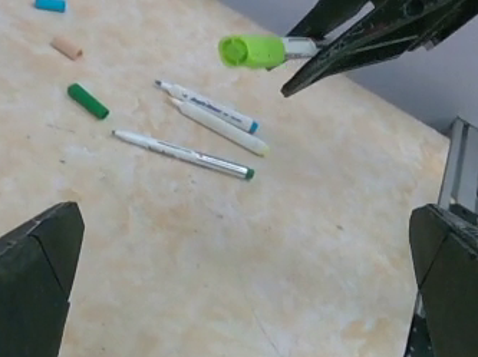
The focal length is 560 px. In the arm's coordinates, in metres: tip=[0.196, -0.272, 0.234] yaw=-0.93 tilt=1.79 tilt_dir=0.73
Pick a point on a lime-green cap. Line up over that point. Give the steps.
Lime-green cap: at (241, 52)
Spot straight below the gripper: below the picture
Offset right in the picture ≈ -0.006 m
Offset up in the picture ≈ 0.077 m
Picture right, in the arm's axes = (cos(yaw), sin(yaw)) = (cos(-0.93), sin(-0.93)) = (0.598, -0.802)
Picture up, in the arm's axes = (-sin(yaw), cos(yaw)) = (0.802, 0.598)
Move = offset right × picture right + offset up × picture up = -0.006 × (0.598, -0.802) + 0.077 × (0.802, 0.598) = (0.058, 0.051) m
New position = tip + move = (0.196, -0.272) + (0.058, 0.051) = (0.254, -0.221) m
Length of the move = √(0.058² + 0.051²) = 0.077 m
Already lined up (within 0.02 m)? 0.077 ≥ 0.02, so no
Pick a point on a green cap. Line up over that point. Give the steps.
Green cap: at (75, 89)
Spot straight below the gripper: below the picture
Offset right in the picture ≈ -0.095 m
Offset up in the picture ≈ 0.321 m
Picture right, in the arm's axes = (cos(yaw), sin(yaw)) = (cos(-0.93), sin(-0.93)) = (0.598, -0.802)
Picture up, in the arm's axes = (-sin(yaw), cos(yaw)) = (0.802, 0.598)
Move = offset right × picture right + offset up × picture up = -0.095 × (0.598, -0.802) + 0.321 × (0.802, 0.598) = (0.201, 0.268) m
New position = tip + move = (0.196, -0.272) + (0.201, 0.268) = (0.397, -0.004) m
Length of the move = √(0.201² + 0.268²) = 0.335 m
Already lined up (within 0.02 m)? 0.335 ≥ 0.02, so no
